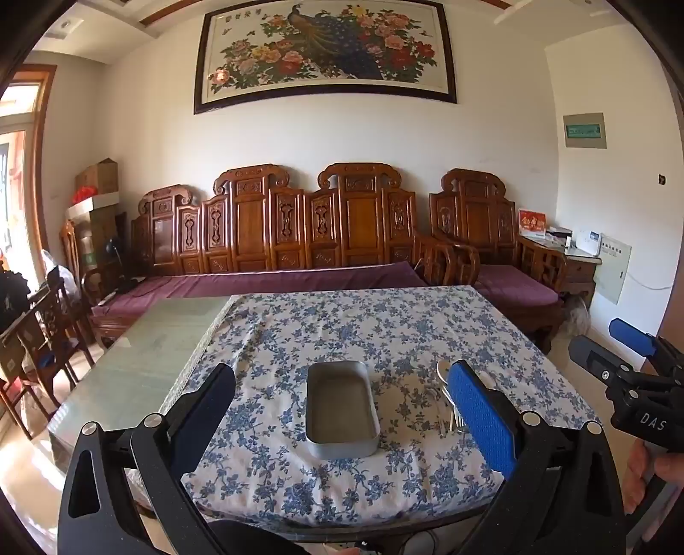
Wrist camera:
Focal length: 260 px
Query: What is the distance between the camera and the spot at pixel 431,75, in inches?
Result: 49.7 inches
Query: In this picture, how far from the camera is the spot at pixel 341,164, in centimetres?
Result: 150.5 centimetres
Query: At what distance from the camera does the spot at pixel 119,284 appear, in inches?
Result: 53.7 inches
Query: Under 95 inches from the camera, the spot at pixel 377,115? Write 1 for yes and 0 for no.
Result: 1
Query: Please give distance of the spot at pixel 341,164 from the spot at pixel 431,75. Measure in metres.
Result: 0.947 metres
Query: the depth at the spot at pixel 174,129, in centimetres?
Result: 134.7 centimetres
